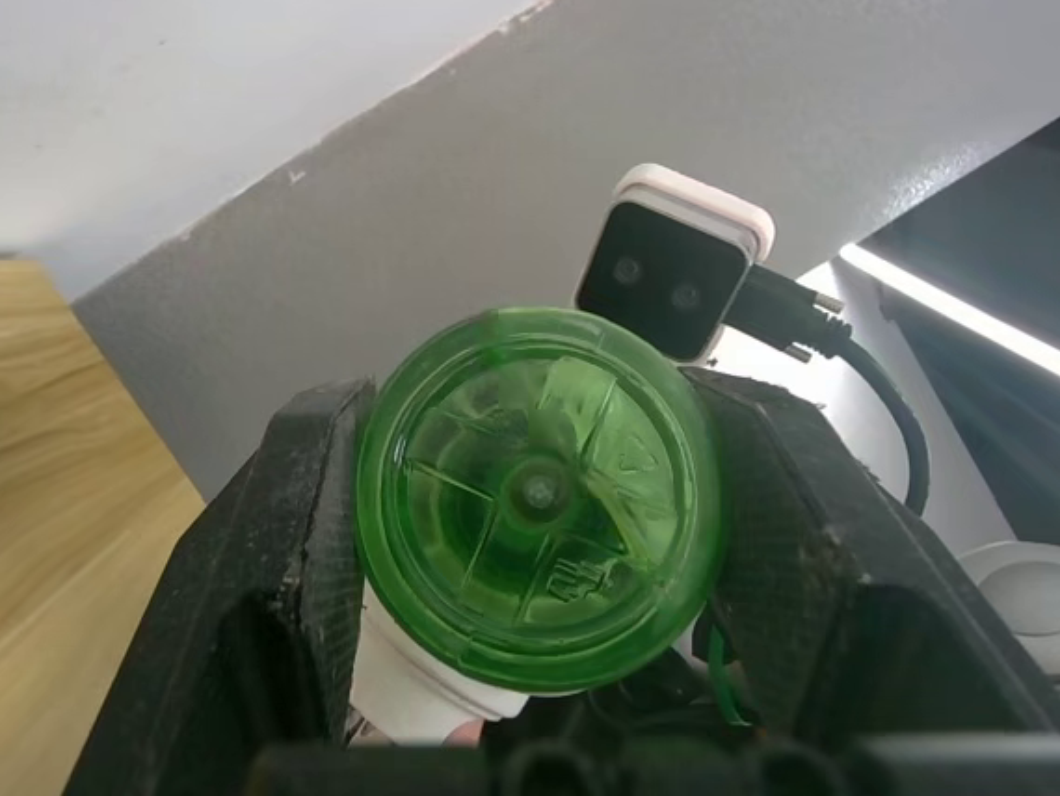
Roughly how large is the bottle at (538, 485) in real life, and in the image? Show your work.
True size ≈ 4.3 cm
Endpoints: (535, 693), (542, 310)
Apparent size = sqrt((542 - 535)^2 + (693 - 310)^2) = 383 px
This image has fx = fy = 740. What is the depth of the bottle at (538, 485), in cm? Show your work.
Distance from the camera = focal length * true size / apparent size = 740 * 4.3 / 383 = 8.3 cm
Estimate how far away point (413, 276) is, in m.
0.704
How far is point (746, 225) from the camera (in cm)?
18.4
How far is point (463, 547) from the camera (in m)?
0.083
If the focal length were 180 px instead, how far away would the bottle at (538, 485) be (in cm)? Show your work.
Distance from the camera = focal length * true size / apparent size = 180 * 4.3 / 383 = 2.0 cm
